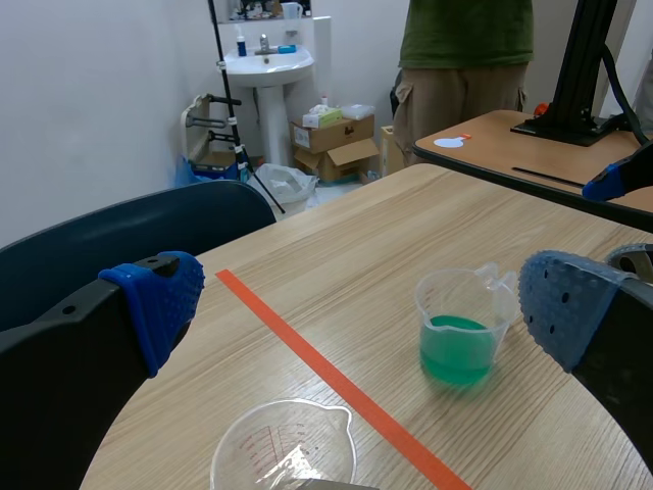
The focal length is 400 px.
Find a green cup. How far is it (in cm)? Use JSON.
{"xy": [461, 338], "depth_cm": 35.3}
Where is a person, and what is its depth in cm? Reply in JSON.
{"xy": [469, 61], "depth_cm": 117.5}
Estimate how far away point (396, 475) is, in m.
0.33
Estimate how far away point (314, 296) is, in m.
0.53
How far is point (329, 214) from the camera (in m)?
0.71
